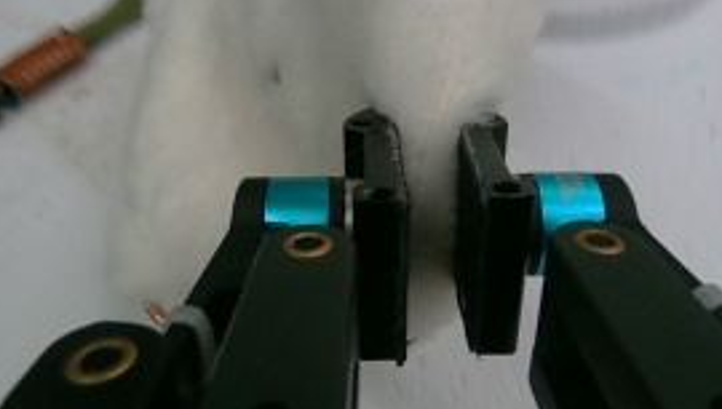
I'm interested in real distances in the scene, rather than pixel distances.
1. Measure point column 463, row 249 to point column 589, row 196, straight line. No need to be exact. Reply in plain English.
Estimated: 24 millimetres.
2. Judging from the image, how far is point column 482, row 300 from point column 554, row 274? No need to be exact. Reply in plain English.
My estimate is 19 millimetres.
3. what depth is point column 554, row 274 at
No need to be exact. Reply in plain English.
Somewhere near 76 millimetres.
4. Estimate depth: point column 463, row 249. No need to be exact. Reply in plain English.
It's 102 millimetres away.
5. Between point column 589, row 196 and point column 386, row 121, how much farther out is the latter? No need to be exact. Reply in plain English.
Point column 386, row 121 is farther by 21 millimetres.
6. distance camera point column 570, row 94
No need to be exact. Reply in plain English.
The depth is 217 millimetres.
